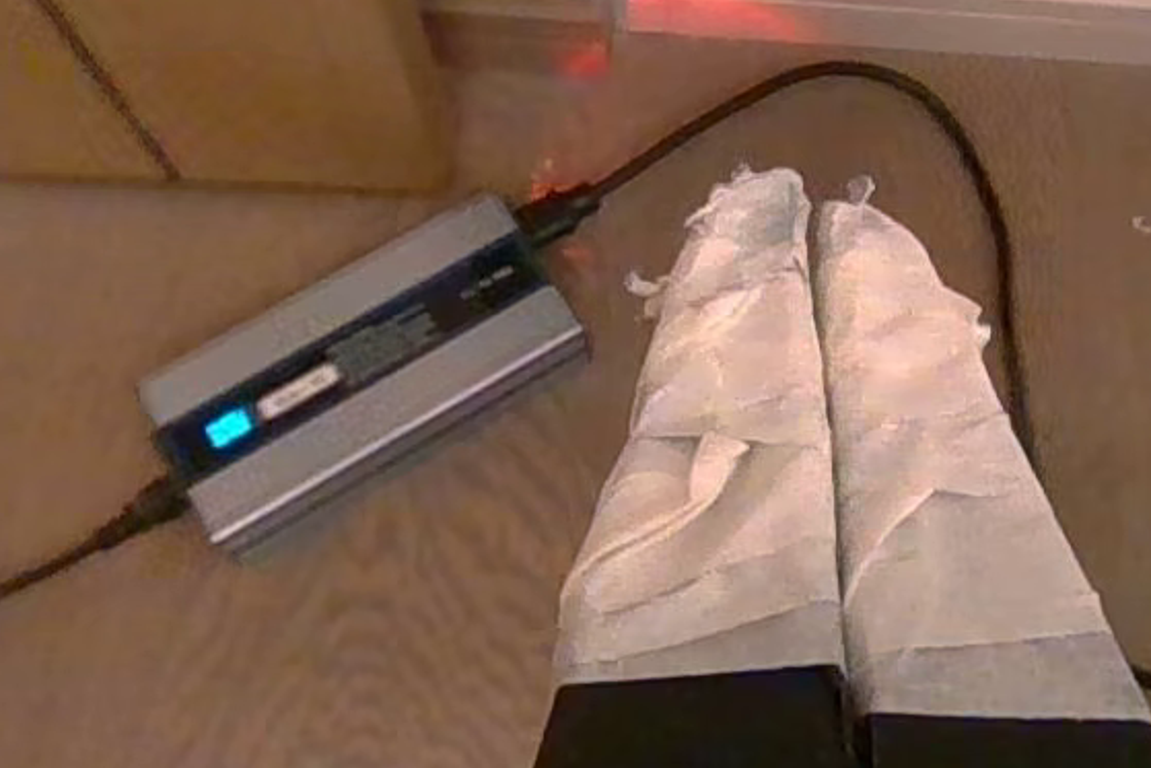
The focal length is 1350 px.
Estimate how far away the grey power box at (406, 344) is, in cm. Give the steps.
Real size ≈ 21.3 cm
Edge pixels: (175, 475), (541, 269)
Size in the image = sqrt((541 - 175)^2 + (475 - 269)^2) = 420 px
Depth = focal length * real size / size in the image = 1350 * 21.3 / 420 = 68.5 cm
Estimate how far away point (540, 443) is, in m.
0.740
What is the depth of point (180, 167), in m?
0.765
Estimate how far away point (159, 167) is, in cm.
76.5
